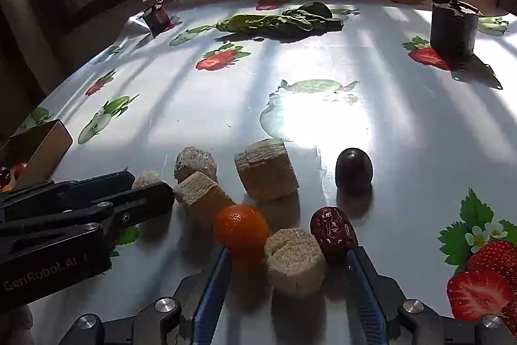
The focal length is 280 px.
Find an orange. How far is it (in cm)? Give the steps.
Location: (241, 229)
Endpoints: (232, 205), (252, 266)
Apparent size = sqrt((252 - 232)^2 + (266 - 205)^2) = 64 px
True size ≈ 3.1 cm
Distance from the camera = focal length * true size / apparent size = 280 * 3.1 / 64 = 13.6 cm
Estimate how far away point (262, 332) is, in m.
0.119
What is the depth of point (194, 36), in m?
0.437
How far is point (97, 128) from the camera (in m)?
0.288
